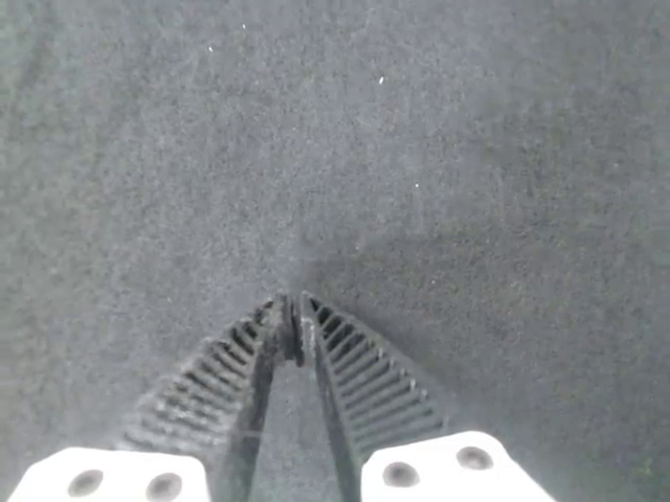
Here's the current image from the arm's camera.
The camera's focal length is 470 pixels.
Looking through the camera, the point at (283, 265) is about 13.6 cm away.
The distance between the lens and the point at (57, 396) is 13.7 cm.
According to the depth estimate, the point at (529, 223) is 13.5 cm from the camera.
